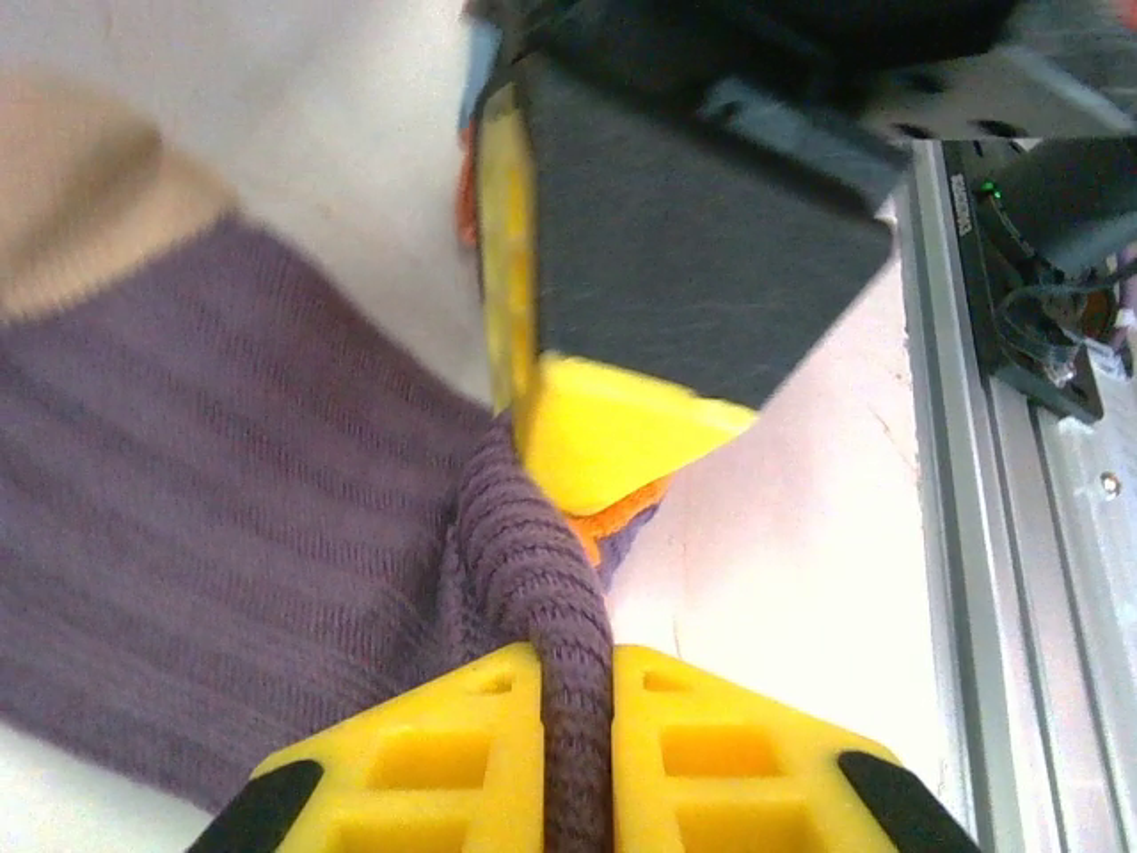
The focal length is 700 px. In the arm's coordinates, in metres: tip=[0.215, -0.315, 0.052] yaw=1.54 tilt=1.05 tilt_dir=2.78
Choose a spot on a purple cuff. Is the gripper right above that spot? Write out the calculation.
Purple cuff: at (572, 667)
Spot straight below the gripper: (468, 719)
Offset right in the image ≈ -0.007 m, after correcting for the viewing angle (in raw pixels, the point is right of the landing spot)
Offset up in the image ≈ 0.000 m
Image right, in the arm's axes = (cos(yaw), sin(yaw)) = (cos(1.54), sin(1.54)) = (0.031, 1.000)
Image up, in the arm's axes = (-sin(yaw), cos(yaw)) = (-1.000, 0.031)
Move = offset right × image right + offset up × image up = -0.007 × (0.031, 1.000) + 0.000 × (-1.000, 0.031) = (0.000, -0.007) m
New position = tip + move = (0.215, -0.315) + (0.000, -0.007) = (0.215, -0.322) m
Length of the move = √(0.000² + (-0.007)²) = 0.007 m
Lined up (within 0.02 m)? 0.007 < 0.02, so yes
